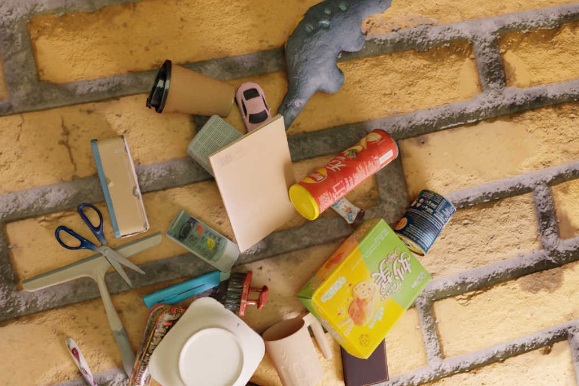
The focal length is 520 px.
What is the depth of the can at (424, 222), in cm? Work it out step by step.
Edge pixels: (444, 197), (408, 247)
Actual size across the line of sight ≈ 12.0 cm
Size in pixels = √((444 − 408)² + (247 − 197)²) = 62 px
Depth = focal length × actual size ÷ size in pixels = 520 × 12.0 ÷ 62 = 100.6 cm
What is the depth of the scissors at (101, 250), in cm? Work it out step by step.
Edge pixels: (77, 207), (144, 274)
Actual size across the line of sight ≈ 16.3 cm
Size in pixels = √((144 − 77)² + (274 − 207)²) = 95 px
Depth = focal length × actual size ÷ size in pixels = 520 × 16.3 ÷ 95 = 89.2 cm
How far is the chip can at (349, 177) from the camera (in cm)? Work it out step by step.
Edge pixels: (295, 209), (391, 136)
Actual size across the line of sight ≈ 22.1 cm
Size in pixels = √((391 − 295)² + (209 − 136)²) = 121 px
Depth = focal length × actual size ÷ size in pixels = 520 × 22.1 ÷ 121 = 95.0 cm
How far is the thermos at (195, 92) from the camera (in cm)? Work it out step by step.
Edge pixels: (153, 82), (230, 113)
Actual size across the line of sight ≈ 14.4 cm
Size in pixels = √((230 − 153)² + (113 − 82)²) = 83 px
Depth = focal length × actual size ÷ size in pixels = 520 × 14.4 ÷ 83 = 90.2 cm
